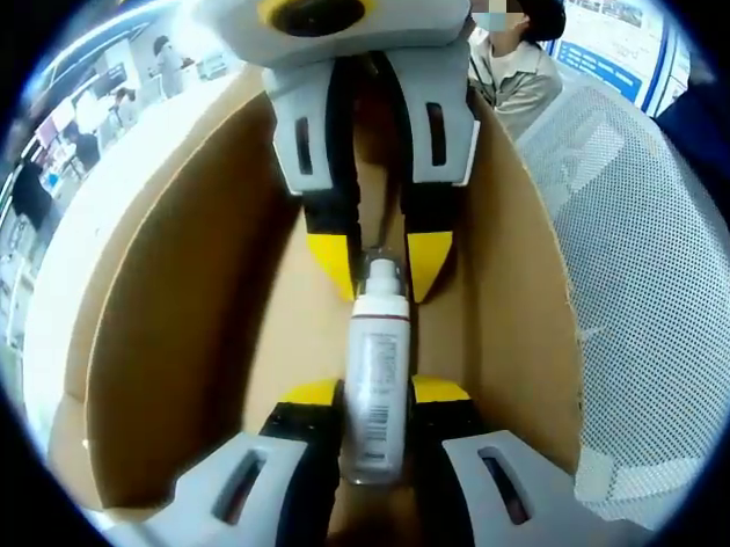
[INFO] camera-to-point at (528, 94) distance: 17.1 inches.
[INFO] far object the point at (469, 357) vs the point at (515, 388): The point at (469, 357).
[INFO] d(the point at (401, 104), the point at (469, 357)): 5.0 inches.
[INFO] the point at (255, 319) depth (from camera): 5.5 inches.
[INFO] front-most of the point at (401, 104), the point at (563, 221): The point at (401, 104).
